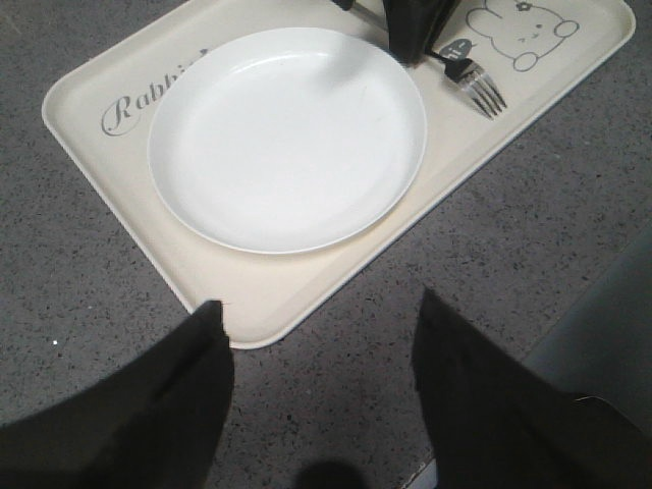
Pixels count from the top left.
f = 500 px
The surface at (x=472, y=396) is 0.185 m above the work surface.
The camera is 0.279 m above the work surface.
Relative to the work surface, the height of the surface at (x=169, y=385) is 0.199 m.
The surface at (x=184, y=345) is 0.192 m above the work surface.
